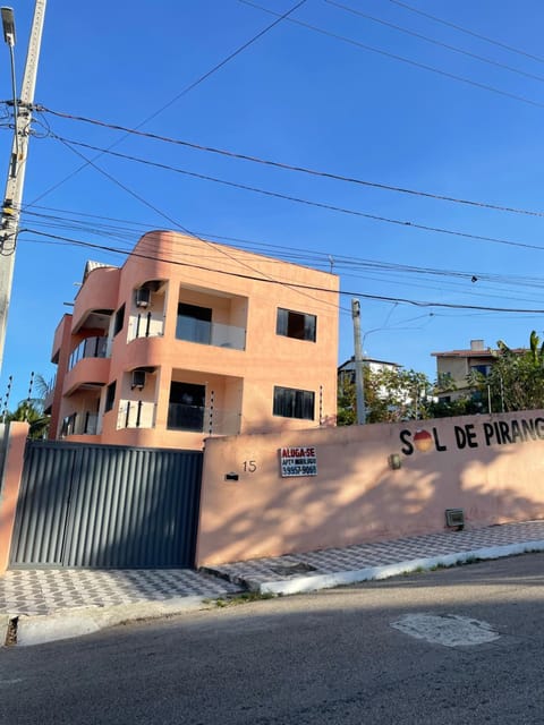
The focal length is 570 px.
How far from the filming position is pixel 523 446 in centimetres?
1364

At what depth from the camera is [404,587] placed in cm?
805

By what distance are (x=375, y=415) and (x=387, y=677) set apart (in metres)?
26.8

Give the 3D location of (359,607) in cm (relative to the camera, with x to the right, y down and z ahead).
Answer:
(107, 299, 694)

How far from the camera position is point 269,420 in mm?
22219

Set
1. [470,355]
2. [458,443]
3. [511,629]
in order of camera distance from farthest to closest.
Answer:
[470,355], [458,443], [511,629]

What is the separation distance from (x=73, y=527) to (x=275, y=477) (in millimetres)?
3747

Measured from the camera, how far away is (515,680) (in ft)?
13.8

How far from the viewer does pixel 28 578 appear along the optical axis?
9.01 meters

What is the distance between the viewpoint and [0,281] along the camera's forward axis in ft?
34.1

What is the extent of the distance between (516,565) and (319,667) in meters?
5.67

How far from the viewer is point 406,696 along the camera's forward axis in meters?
4.01

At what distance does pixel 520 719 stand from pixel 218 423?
61.0 feet

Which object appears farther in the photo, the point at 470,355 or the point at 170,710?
the point at 470,355

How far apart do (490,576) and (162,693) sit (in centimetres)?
580

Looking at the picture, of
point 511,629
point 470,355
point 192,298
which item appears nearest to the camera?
point 511,629

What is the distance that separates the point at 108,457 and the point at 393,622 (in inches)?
239

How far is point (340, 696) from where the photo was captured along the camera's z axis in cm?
408

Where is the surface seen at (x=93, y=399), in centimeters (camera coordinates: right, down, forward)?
(-869, 179, 2772)

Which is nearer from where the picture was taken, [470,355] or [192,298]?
[192,298]

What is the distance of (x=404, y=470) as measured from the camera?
1212 centimetres

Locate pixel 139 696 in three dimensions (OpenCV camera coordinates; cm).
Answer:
(-100, 254, 433)
